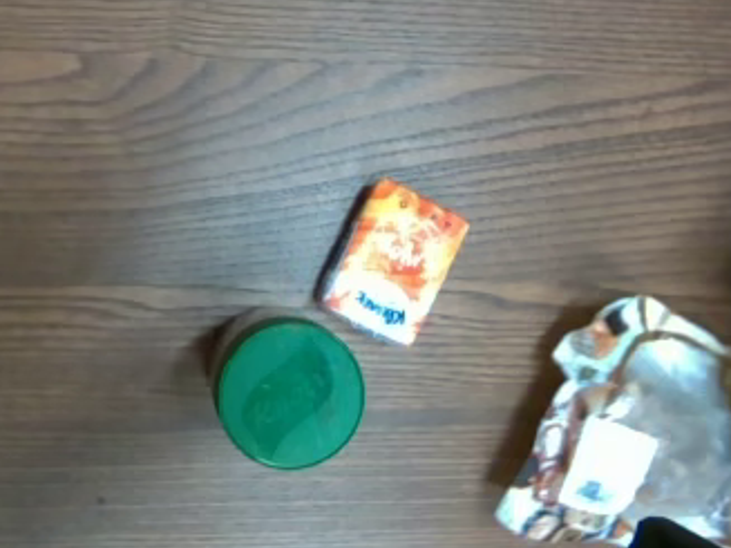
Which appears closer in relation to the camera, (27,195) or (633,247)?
(27,195)

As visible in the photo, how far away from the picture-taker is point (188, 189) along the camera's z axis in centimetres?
38.3

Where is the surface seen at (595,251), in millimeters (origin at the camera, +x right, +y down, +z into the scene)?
(132, -13, 441)

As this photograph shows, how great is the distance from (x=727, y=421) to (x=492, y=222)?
17.8 centimetres

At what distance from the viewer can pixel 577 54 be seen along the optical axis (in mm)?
435

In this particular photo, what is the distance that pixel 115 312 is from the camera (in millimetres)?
376

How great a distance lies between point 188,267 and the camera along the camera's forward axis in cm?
38.4

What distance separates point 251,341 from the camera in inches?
12.23

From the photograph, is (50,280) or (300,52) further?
(300,52)

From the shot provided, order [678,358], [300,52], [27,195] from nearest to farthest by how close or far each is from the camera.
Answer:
[27,195], [300,52], [678,358]

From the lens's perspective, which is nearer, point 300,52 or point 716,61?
point 300,52

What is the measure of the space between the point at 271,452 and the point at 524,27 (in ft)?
0.910

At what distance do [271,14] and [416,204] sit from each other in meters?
0.130

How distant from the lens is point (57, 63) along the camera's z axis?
1.199 ft

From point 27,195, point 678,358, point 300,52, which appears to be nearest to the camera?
point 27,195

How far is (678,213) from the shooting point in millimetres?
453

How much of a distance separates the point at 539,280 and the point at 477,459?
10.9cm

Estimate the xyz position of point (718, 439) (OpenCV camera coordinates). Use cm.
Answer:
(20.1, 9.5, 43.9)

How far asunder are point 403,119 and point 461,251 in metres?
0.081

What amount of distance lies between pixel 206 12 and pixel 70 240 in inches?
5.58

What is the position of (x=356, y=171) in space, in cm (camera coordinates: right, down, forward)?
(-0.6, -5.7, 40.5)

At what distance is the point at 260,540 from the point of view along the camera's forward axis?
39.8 cm

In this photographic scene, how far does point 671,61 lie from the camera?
0.450m
